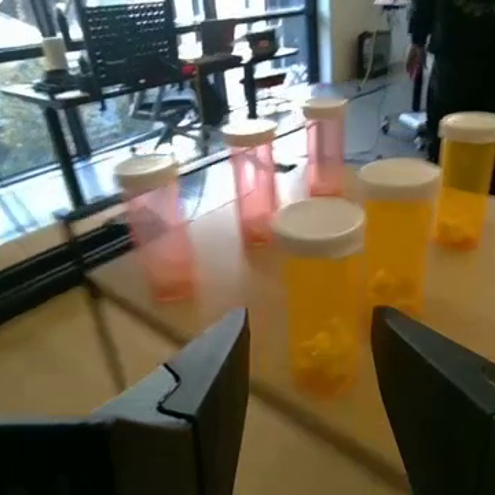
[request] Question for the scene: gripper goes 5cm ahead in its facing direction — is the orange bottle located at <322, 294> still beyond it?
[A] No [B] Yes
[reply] [A]
